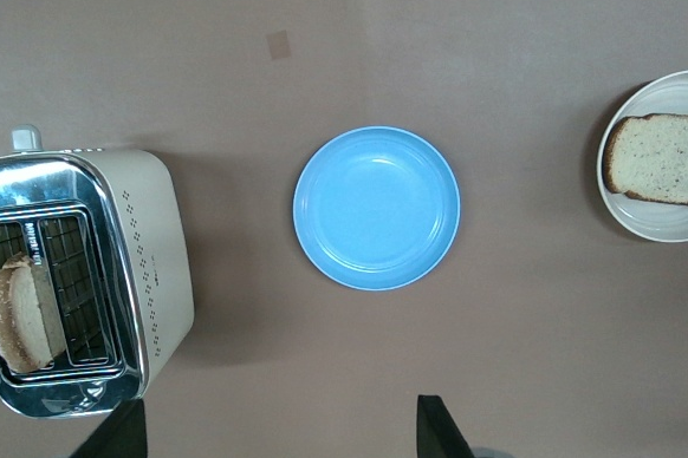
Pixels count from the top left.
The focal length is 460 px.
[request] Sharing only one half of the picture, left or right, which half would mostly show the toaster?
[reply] left
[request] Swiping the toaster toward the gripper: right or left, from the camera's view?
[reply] right
